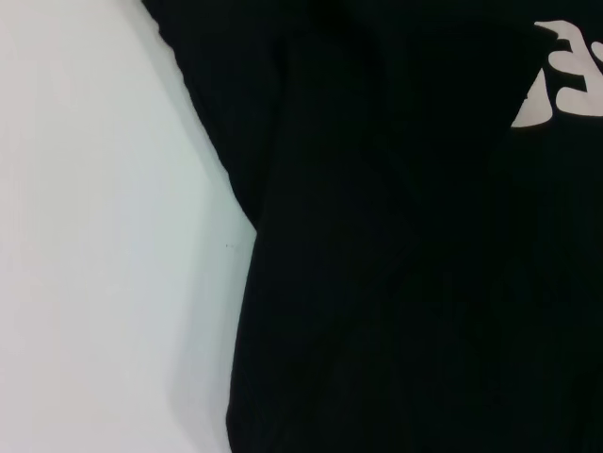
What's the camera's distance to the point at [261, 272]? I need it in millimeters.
192 millimeters
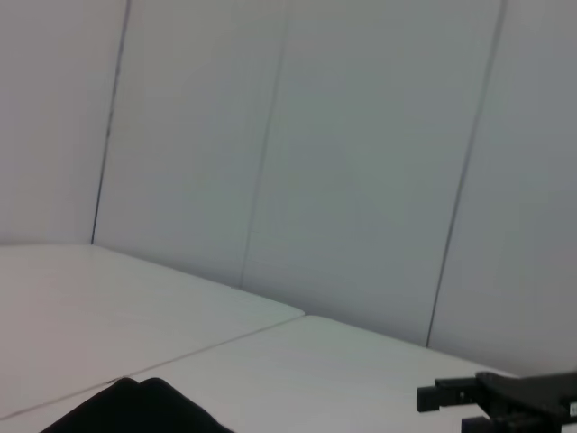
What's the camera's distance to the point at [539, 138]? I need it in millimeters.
813 millimeters
